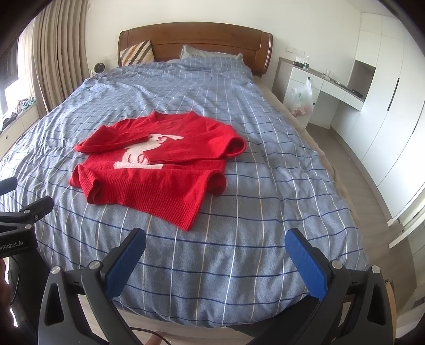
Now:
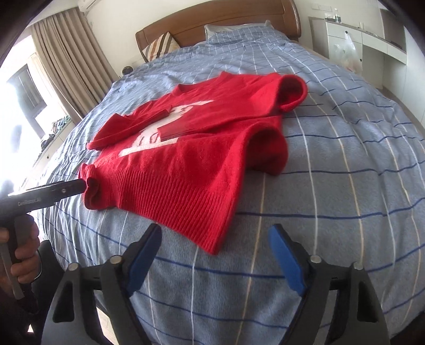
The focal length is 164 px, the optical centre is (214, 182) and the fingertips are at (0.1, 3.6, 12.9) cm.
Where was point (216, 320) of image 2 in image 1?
[187, 272]
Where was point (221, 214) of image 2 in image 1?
[191, 212]
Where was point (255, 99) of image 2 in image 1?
[211, 144]
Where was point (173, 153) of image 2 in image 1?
[163, 176]
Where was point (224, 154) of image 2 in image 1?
[193, 182]
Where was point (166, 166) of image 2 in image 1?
[159, 183]
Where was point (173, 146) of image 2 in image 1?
[163, 171]
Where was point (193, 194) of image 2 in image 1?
[175, 201]
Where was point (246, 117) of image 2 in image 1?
[204, 158]
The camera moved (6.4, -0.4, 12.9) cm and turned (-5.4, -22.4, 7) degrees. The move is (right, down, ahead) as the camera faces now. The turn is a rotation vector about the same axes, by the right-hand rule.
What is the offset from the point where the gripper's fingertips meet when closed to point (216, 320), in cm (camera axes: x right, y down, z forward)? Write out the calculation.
Same point in image 1: (187, 272)
Lens distortion: too large to triangulate
Depth ≈ 10.8 cm
Right of the camera ≈ 0.2 cm
Down from the camera ≈ 12.4 cm
Offset = (right, down, depth) - fingertips = (0.2, 12.4, 10.8) - (0.1, 3.6, 12.9) = (0.1, 8.8, -2.1) cm
Between the fingers? no
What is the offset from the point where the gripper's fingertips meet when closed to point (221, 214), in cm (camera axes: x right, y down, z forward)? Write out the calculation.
Same point in image 1: (191, 212)
Lens distortion: small
With the camera's turn undone = (191, 212) rotated by (5.4, 22.4, -7) degrees = (259, 195)
Parallax in x = 259 - 221 = 38 px
Pixels from centre = 259 - 214 = 45 px
Depth = (focal length * move right - pixels from centre * move ahead) / parallax = (164 * 6.4 - 45 * 12.9) / 38 = (1049.6 - 580.5) / 38 = 469.1 / 38 = 12.3 cm
Right of the camera = (x - centre x) * depth / focal length = (221 - 214) * 12.3 / 164 = 0.5 cm
Down from the camera = (y - centre y) * depth / focal length = (214 - 182) * 12.3 / 164 = 2.4 cm
Offset = (right, down, depth) - fingertips = (0.5, 2.4, 12.3) - (0.1, 3.6, 12.9) = (0.4, -1.2, -0.6) cm
Between the fingers? maybe
